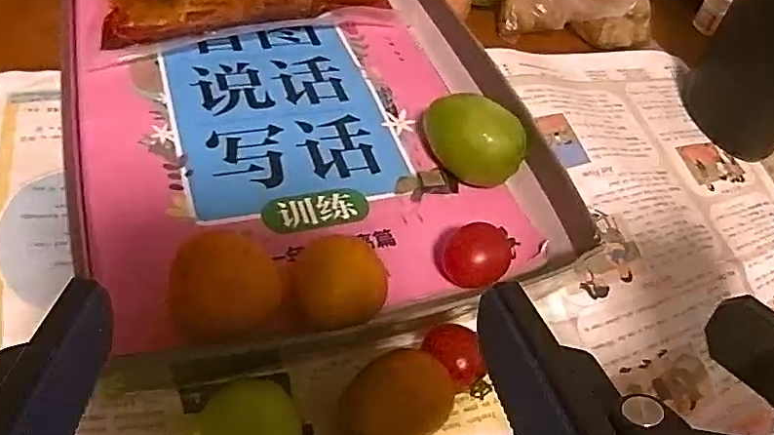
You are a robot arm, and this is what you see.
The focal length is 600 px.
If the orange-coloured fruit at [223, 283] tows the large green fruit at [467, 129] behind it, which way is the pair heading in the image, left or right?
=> Left
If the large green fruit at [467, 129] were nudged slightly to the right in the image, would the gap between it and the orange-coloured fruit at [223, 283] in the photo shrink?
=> No
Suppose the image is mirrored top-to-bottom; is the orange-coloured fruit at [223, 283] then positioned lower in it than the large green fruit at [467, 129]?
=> No
